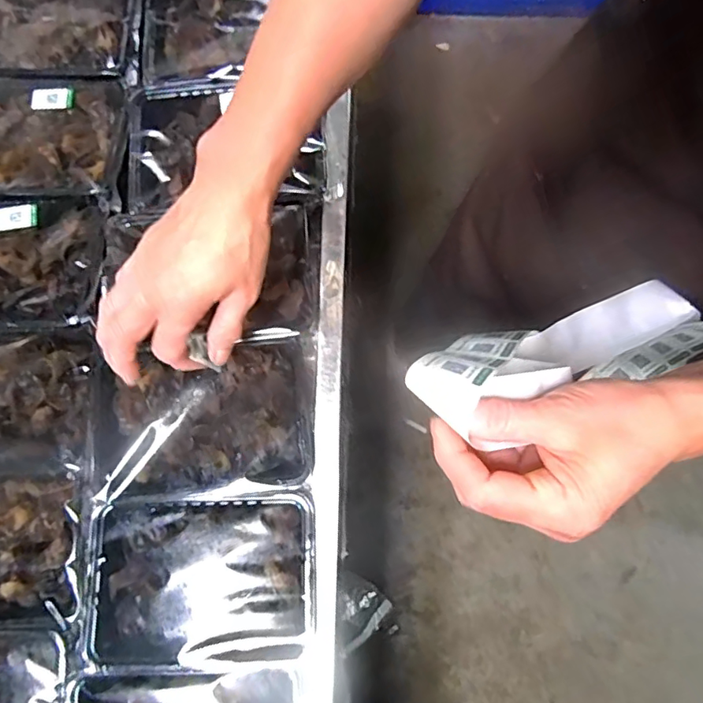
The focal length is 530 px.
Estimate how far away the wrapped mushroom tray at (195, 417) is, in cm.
43.0
